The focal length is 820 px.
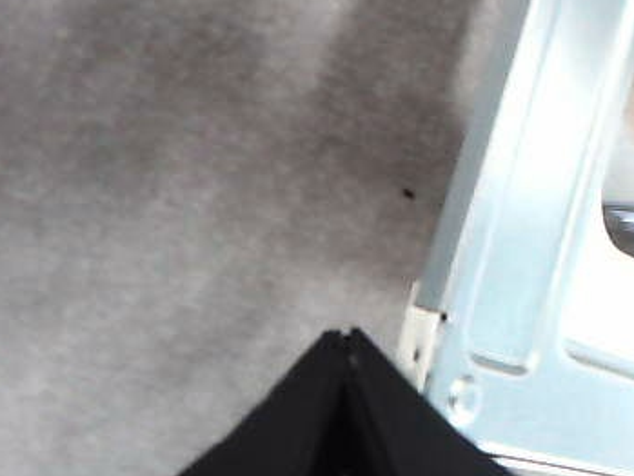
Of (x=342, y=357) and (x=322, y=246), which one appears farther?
(x=322, y=246)

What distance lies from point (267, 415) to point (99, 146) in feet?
0.219

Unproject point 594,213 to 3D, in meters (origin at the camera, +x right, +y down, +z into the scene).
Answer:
(0.047, -0.004, 0.139)

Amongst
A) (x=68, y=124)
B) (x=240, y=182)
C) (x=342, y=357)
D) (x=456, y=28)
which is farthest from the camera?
(x=456, y=28)

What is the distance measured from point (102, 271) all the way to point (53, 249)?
0.010 metres

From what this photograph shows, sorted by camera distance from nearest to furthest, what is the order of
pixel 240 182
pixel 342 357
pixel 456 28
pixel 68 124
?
pixel 342 357, pixel 68 124, pixel 240 182, pixel 456 28

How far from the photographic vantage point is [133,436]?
16.2 cm

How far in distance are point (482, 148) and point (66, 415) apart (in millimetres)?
89

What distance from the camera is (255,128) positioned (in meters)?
0.164

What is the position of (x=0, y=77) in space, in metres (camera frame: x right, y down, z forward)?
(-0.051, -0.026, 0.134)

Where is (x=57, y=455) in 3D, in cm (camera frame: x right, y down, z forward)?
(-4.7, 3.9, 15.3)

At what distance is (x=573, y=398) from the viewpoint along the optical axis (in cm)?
14.1

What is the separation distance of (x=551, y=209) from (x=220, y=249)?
2.60 inches

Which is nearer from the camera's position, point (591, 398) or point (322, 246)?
point (591, 398)

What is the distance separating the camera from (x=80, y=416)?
0.154 meters

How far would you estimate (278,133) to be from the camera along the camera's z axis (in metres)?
0.167

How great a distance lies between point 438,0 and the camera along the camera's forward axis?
7.29 inches

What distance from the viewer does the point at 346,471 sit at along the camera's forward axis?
117 mm

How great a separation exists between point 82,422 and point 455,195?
81 millimetres

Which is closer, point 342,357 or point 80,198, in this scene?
point 342,357

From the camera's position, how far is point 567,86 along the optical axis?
12.9 cm

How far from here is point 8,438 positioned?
0.482 ft

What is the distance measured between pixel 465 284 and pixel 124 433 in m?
0.076
